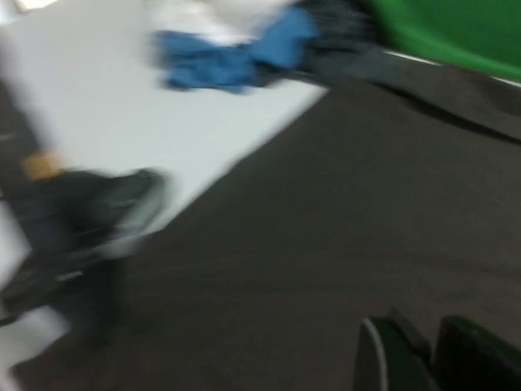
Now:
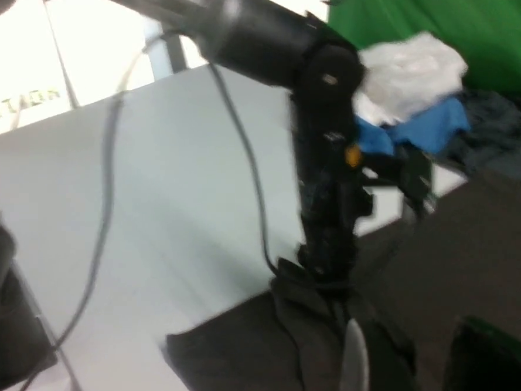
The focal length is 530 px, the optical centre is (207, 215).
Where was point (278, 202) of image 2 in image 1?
[148, 142]
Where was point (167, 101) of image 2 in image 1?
[14, 52]
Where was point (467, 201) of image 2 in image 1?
[330, 109]
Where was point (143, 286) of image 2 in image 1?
hidden
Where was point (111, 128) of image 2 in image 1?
out of view
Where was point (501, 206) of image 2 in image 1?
[357, 109]
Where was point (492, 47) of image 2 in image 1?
out of view
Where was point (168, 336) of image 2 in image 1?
hidden
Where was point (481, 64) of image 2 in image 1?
out of view
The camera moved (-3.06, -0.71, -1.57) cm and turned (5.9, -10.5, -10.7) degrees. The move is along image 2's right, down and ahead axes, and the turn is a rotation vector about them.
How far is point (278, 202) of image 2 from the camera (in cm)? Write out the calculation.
In image 1: (148, 142)
Lens distortion: small
Without the rotation = (148, 142) rotated by (-5.9, 10.5, 10.7) degrees = (254, 196)
Disparity in x = 254 - 278 = -24 px
Pixels from centre = 254 - 207 = 47 px
Depth = (focal length * move right - pixels from centre * move ahead) / disparity = (530 * (-3.06) - 47 * (-1.57)) / (-24) = (-1621.8 - (-73.79)) / (-24) = -1548.01 / (-24) = 64.5 cm
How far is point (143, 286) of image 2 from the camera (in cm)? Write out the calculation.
In image 1: hidden, so can't triangulate
Depth by eye: about 58.1 cm
